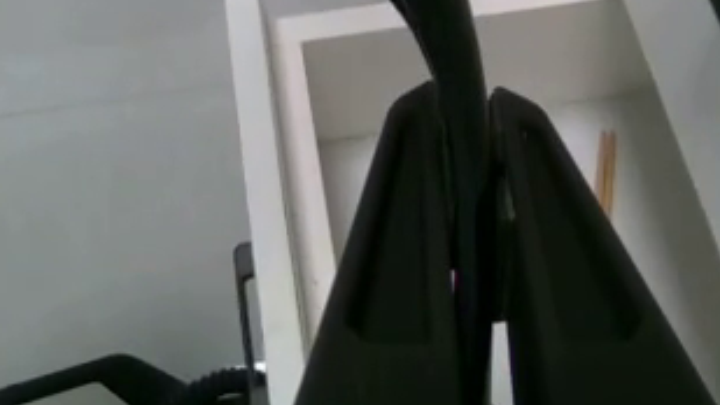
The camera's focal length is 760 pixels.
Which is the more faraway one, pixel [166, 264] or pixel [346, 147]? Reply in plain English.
Between pixel [166, 264] and pixel [346, 147], the one lying at greater depth is pixel [166, 264].

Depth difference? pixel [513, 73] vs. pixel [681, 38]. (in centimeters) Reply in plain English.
The camera's distance to pixel [513, 73] is greater than its distance to pixel [681, 38] by 16.8cm.

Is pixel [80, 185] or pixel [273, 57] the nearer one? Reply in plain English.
Of pixel [80, 185] and pixel [273, 57], nearest the camera position is pixel [273, 57].

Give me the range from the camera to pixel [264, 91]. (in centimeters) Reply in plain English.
Pixel [264, 91] has a depth from the camera of 37.4cm.

